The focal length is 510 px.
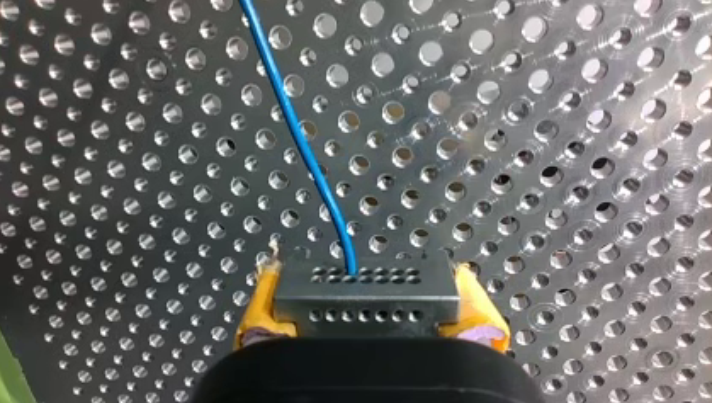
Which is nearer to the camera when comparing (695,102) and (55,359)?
(695,102)

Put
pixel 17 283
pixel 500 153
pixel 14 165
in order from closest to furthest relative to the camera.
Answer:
pixel 500 153
pixel 14 165
pixel 17 283

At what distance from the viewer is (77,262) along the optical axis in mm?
281

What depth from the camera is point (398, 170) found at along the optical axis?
0.753 ft

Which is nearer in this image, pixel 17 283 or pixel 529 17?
pixel 529 17

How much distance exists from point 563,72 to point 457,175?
0.058 m

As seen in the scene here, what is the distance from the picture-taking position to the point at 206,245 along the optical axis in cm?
26.3

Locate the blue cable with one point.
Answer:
(296, 126)

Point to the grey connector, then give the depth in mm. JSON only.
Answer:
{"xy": [366, 298], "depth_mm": 112}

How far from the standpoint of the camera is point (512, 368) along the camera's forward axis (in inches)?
3.23

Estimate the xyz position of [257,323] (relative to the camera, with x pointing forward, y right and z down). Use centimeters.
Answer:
(11.3, -2.2, 2.7)

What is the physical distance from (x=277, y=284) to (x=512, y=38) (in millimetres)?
142

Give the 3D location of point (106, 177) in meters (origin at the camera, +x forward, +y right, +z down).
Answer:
(0.257, -0.125, -0.012)

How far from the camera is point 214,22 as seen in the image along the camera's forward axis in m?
0.220

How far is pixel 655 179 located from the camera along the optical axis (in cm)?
21.2

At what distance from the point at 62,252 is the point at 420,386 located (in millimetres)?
266

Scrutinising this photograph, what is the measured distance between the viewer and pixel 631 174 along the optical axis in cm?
21.3

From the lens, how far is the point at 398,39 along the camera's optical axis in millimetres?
209

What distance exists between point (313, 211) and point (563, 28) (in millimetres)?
131
